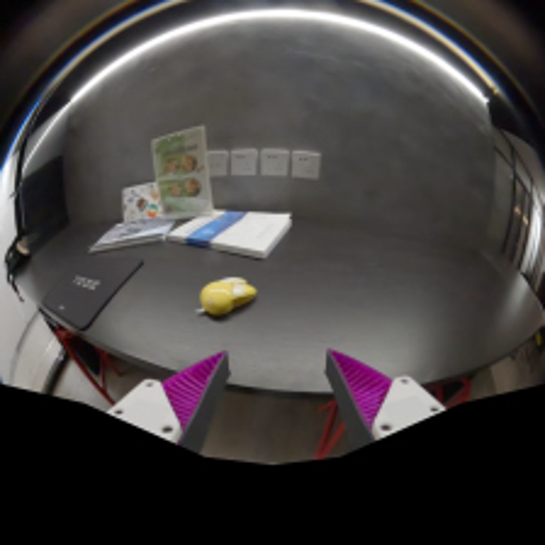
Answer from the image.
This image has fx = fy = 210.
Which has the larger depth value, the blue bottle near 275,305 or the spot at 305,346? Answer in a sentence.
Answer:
I don't see the blue bottle anywhere in the frame.
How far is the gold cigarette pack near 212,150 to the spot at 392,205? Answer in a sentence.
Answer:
This photo doesn't show any gold cigarette pack.
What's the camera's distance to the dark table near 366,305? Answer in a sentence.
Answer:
I'd say 36.1 centimetres.
